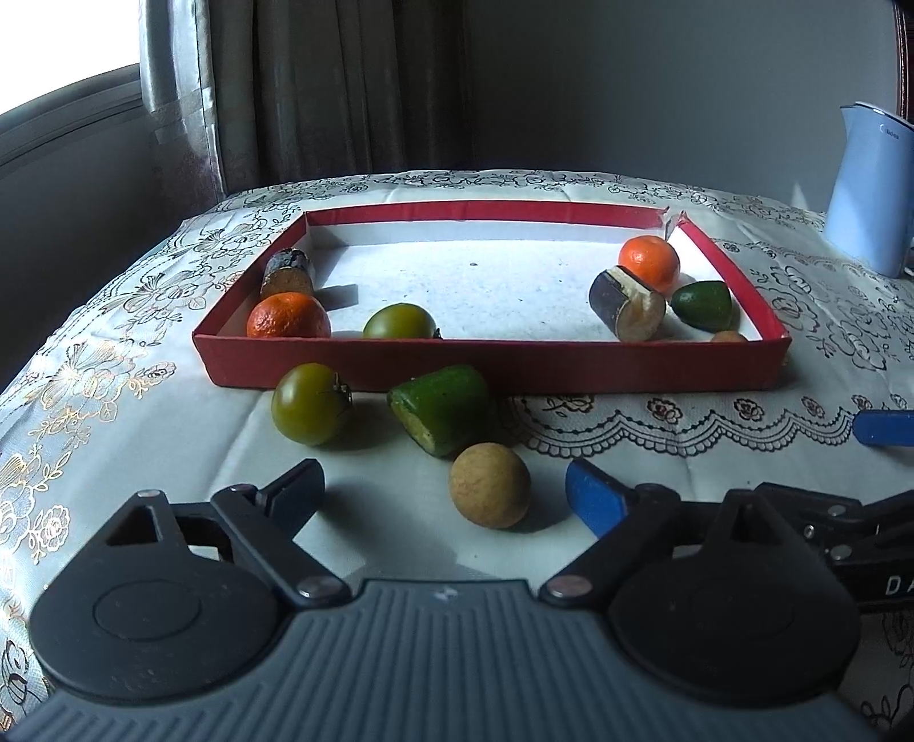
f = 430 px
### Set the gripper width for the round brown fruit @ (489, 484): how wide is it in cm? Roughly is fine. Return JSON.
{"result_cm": 3}

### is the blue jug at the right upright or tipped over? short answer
Upright

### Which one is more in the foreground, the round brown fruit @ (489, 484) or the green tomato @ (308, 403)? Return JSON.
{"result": "round brown fruit"}

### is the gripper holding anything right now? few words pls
No, nothing held

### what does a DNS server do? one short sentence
It translates domain names into IP addresses.

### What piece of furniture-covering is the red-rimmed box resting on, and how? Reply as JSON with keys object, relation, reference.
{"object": "red-rimmed box", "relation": "on", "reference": "patterned tablecloth"}

